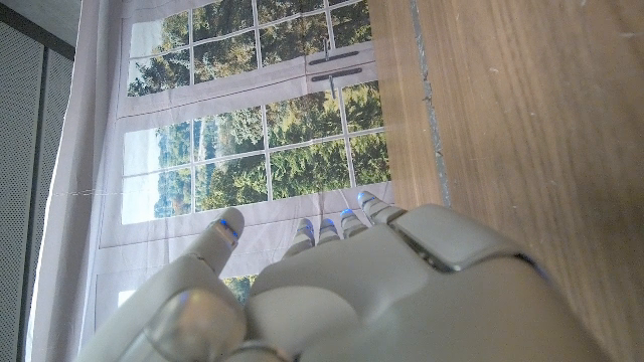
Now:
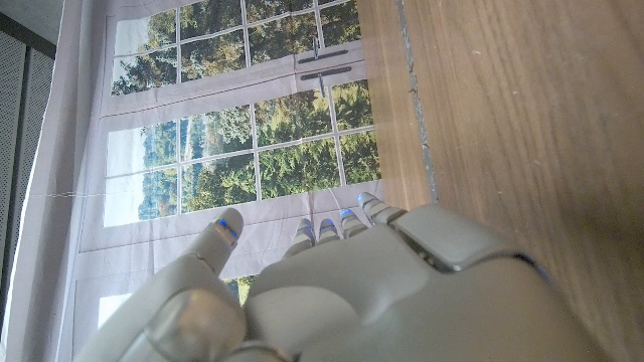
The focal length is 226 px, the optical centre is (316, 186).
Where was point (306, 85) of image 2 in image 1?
[317, 87]
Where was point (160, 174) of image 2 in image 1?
[174, 174]
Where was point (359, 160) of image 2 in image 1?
[369, 162]
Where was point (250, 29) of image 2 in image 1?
[261, 30]
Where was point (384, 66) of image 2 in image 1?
[397, 70]
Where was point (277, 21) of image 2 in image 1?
[288, 22]
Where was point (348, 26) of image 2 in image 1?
[359, 27]
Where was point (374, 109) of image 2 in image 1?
[385, 110]
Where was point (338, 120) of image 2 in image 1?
[348, 121]
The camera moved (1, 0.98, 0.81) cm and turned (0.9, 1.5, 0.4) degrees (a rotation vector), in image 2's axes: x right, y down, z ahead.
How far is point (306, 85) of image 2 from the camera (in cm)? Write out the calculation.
Match in image 1: (317, 87)
Lens distortion: small, but non-square pixels can throw off triangulation
Depth ≈ 55.2 cm
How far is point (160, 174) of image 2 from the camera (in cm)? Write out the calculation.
Match in image 1: (174, 174)
Lens distortion: small
Without the rotation = (174, 174) rotated by (-0.9, -1.5, -0.4) degrees = (166, 178)
Shift in x = 166 - 160 = 6 px, too small to triangulate
Depth ≈ 55.3 cm
